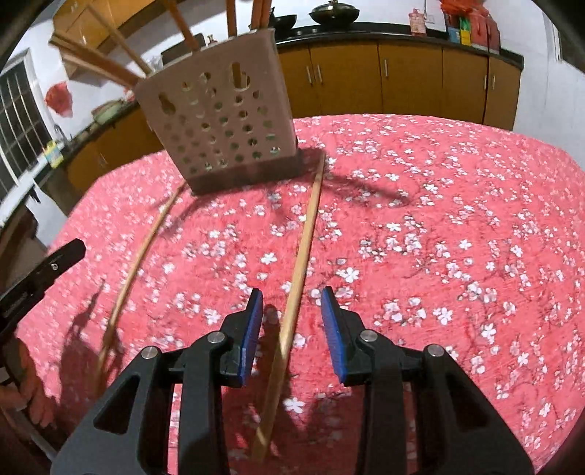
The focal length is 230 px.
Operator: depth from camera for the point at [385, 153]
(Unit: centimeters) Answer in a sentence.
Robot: The photo places the point at [385, 153] at a depth of 22.2 centimeters.
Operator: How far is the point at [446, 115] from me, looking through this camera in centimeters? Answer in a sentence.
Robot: The estimated depth of the point at [446, 115] from the camera is 106.4 centimeters.
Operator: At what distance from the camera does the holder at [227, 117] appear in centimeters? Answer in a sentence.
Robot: The camera is separated from the holder at [227, 117] by 17.1 centimeters.
